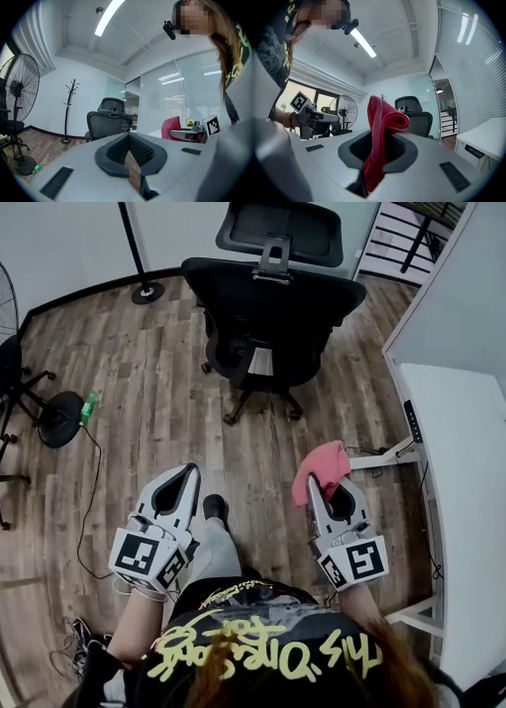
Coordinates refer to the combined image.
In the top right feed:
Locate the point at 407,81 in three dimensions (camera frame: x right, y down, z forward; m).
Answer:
(1.038, -0.674, 2.067)

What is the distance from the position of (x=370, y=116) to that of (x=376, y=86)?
2.726m

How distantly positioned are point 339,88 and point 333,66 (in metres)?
0.902

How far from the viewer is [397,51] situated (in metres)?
2.105

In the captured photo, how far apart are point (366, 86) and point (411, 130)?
2.936 metres

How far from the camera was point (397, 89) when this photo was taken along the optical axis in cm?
218.8

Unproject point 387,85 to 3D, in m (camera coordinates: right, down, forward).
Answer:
(0.319, -0.593, 2.468)

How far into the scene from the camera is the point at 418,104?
56.8 centimetres

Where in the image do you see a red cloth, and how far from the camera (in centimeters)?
[387,116], 9.4 centimeters

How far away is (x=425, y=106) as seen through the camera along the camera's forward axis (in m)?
1.606

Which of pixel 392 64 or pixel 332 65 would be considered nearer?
pixel 332 65

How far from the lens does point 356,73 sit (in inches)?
114.18

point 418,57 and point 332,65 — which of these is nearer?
point 332,65

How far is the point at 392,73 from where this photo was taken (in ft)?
8.219

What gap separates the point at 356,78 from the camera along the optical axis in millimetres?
2890

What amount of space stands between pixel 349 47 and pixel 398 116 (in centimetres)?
288.7

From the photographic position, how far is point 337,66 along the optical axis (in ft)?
6.303

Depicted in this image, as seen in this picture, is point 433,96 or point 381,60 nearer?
point 433,96
